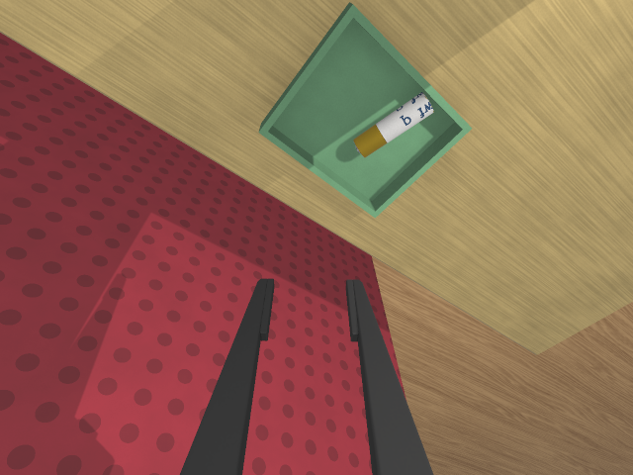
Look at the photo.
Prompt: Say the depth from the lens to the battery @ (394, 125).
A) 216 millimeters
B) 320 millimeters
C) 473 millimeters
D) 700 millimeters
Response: A

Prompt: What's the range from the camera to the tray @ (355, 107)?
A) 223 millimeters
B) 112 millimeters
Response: A

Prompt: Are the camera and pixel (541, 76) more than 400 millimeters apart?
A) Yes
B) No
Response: B

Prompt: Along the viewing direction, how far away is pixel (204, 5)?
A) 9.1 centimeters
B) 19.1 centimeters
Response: B

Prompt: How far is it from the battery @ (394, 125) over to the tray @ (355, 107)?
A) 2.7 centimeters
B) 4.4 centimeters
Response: A

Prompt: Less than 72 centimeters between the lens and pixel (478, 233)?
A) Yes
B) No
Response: A

